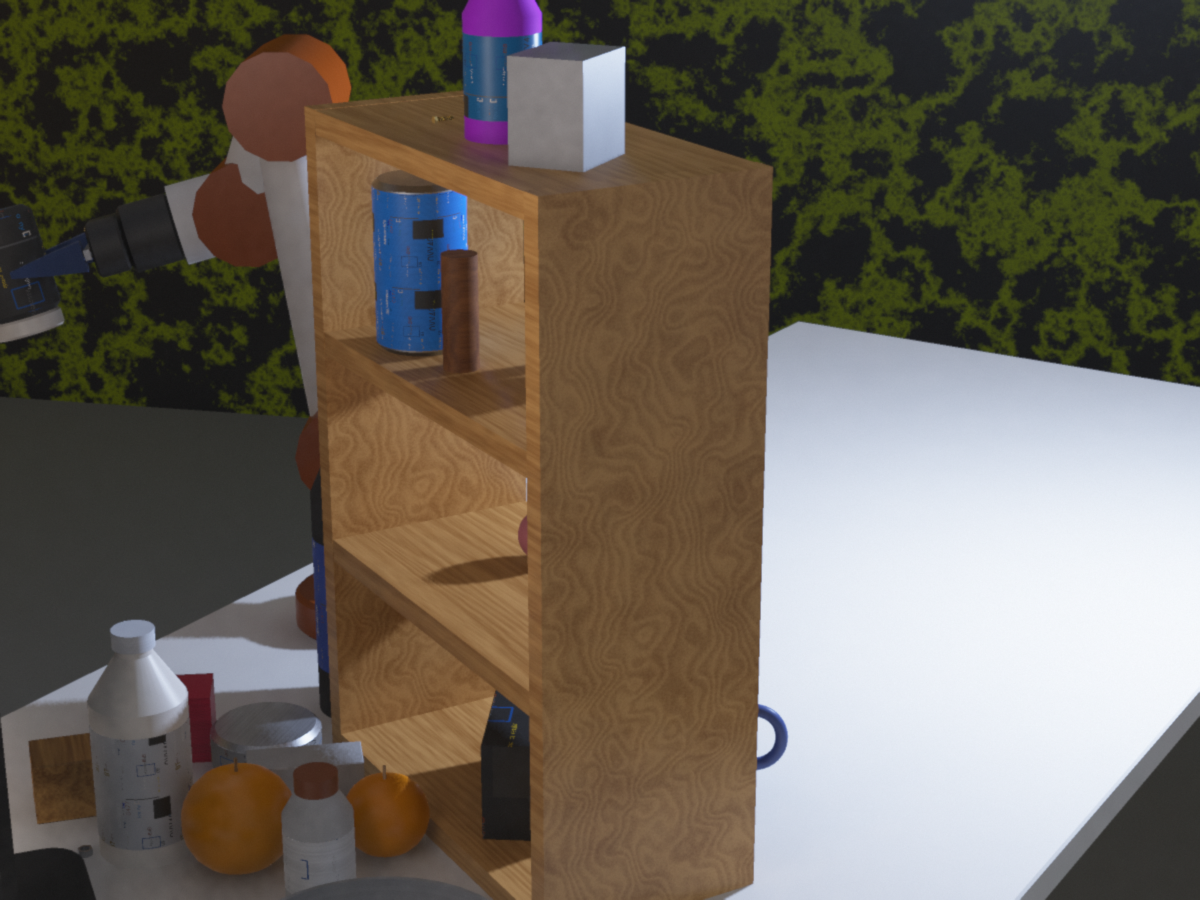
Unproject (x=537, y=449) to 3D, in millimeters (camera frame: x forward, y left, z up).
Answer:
(1325, 38, 0)

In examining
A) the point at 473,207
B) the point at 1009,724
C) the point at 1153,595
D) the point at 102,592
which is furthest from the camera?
the point at 102,592

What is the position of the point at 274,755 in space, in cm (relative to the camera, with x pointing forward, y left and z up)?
(160.1, 24.0, -22.5)

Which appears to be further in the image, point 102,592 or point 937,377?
point 102,592

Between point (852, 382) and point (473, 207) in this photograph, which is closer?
point (473, 207)

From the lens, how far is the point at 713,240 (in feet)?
4.41

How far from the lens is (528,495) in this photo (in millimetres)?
1346

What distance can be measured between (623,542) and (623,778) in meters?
0.17

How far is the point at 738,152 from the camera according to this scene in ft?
15.66

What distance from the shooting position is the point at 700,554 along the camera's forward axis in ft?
4.62

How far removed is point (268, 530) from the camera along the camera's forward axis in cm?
449.9

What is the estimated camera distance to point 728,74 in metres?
4.72

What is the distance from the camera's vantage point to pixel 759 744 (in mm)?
1718

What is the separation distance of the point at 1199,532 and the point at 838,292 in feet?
8.89

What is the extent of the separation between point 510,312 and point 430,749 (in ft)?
1.12

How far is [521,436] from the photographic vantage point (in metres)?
1.37

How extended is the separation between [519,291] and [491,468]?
0.465 ft
